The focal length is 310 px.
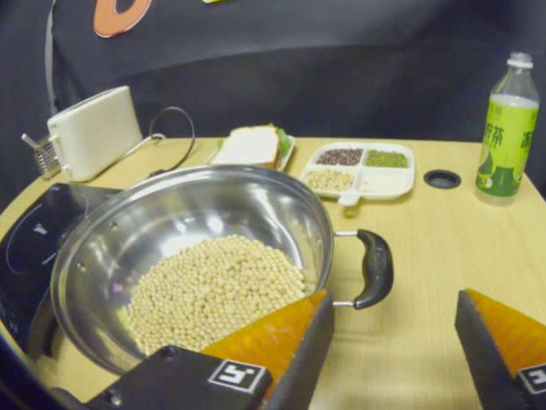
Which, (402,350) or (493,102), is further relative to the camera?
(493,102)

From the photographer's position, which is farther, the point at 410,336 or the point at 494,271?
the point at 494,271

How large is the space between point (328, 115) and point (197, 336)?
599mm

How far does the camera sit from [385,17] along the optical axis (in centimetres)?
49.2

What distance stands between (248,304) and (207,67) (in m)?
0.673

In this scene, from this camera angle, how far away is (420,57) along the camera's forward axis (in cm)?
51.4

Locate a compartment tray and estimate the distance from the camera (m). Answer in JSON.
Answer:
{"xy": [359, 171], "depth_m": 0.418}

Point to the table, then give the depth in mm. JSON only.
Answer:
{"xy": [504, 256], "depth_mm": 236}

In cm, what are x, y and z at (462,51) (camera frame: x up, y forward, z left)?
(37.5, 46.7, -37.1)

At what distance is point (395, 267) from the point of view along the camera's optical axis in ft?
0.897

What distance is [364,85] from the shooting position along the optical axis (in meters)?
0.596

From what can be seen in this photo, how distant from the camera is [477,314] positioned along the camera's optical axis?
99 mm

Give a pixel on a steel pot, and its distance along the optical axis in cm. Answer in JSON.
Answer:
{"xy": [165, 224], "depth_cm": 35.2}

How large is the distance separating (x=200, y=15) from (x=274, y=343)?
32.18 inches

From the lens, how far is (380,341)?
20.9 centimetres

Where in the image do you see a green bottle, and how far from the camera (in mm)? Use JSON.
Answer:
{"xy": [508, 134], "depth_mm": 248}

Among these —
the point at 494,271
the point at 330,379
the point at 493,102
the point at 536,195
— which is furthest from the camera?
the point at 536,195

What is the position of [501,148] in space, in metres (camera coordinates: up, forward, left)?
(0.072, 0.263, -0.252)

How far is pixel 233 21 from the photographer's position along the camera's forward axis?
61.8 cm

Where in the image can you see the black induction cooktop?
(24,248)

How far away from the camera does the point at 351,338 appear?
0.220 m

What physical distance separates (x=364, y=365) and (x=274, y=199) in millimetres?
195
